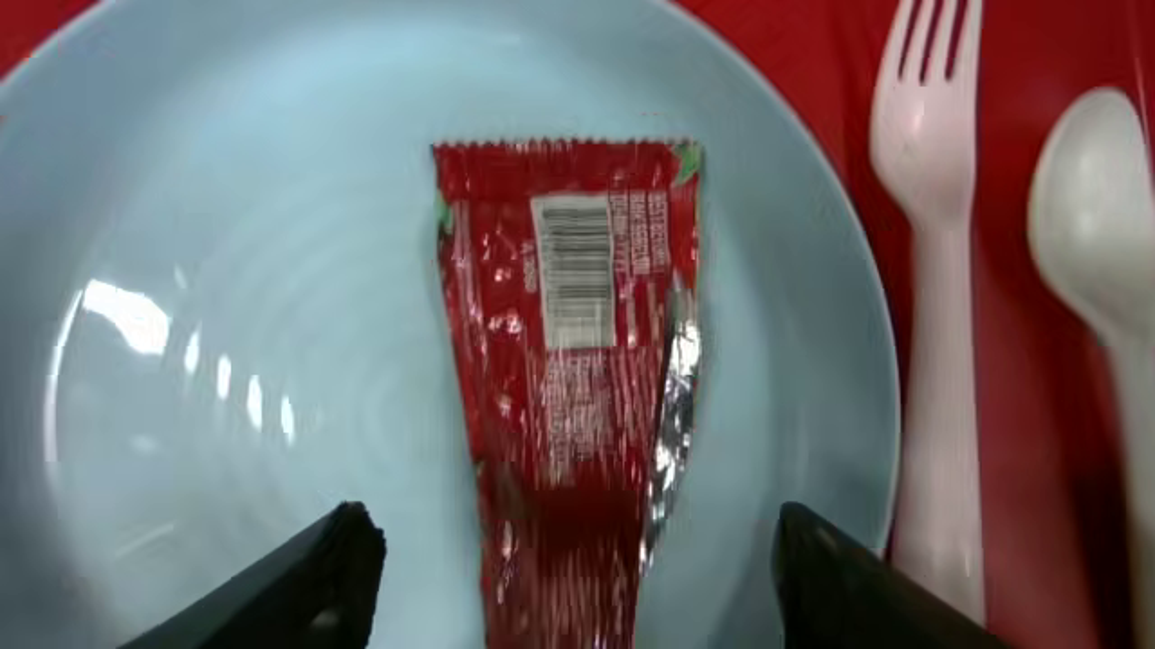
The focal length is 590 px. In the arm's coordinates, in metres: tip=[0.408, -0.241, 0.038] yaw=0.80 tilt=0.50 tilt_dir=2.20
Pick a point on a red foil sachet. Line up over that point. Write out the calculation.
Red foil sachet: at (569, 363)
Spot straight below the gripper: (562, 490)
Offset right in the picture ≈ 0.001 m
Offset up in the picture ≈ 0.028 m
Picture right, in the arm's axes = (cos(yaw), sin(yaw)) = (cos(0.80), sin(0.80)) = (0.697, 0.717)
Picture up, in the arm's axes = (-sin(yaw), cos(yaw)) = (-0.717, 0.697)
Move = offset right · picture right + offset up · picture up = 0.001 · (0.697, 0.717) + 0.028 · (-0.717, 0.697) = (-0.019, 0.020) m
Goal = tip + move = (0.408, -0.241) + (-0.019, 0.020) = (0.389, -0.221) m
Length of the move = √((-0.019)² + 0.020²) = 0.028 m
Lined up before moving (within 0.02 m)? 0.028 ≥ 0.02, so no
